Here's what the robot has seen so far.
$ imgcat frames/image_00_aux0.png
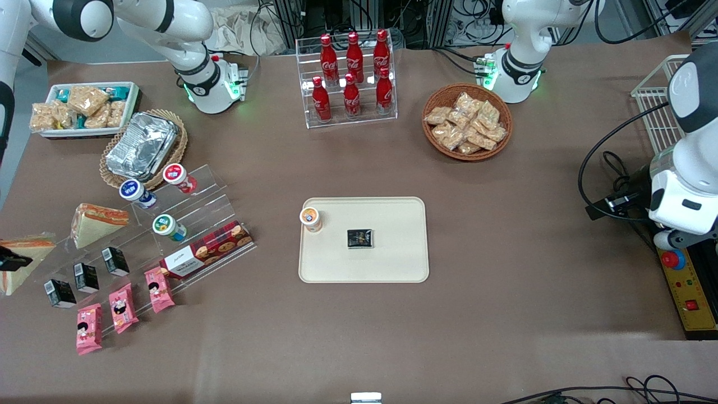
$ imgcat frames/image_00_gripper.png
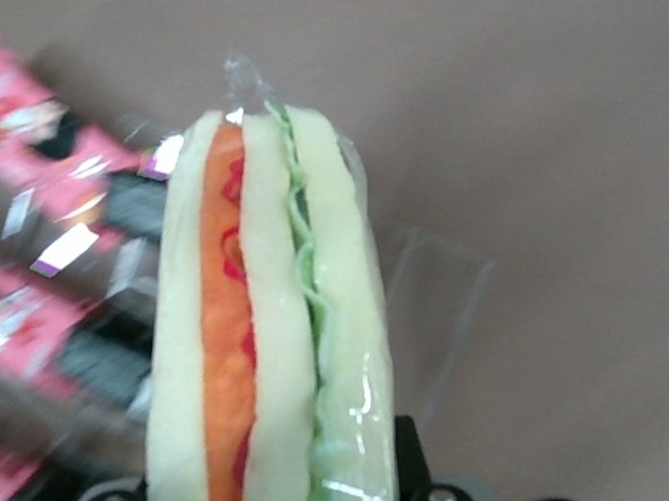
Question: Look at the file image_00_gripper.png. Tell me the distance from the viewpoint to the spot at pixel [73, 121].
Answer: 31.8 cm

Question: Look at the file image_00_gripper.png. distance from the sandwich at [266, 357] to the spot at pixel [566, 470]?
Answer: 37.2 cm

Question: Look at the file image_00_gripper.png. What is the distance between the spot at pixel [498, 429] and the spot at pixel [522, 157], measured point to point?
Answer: 18.8 cm

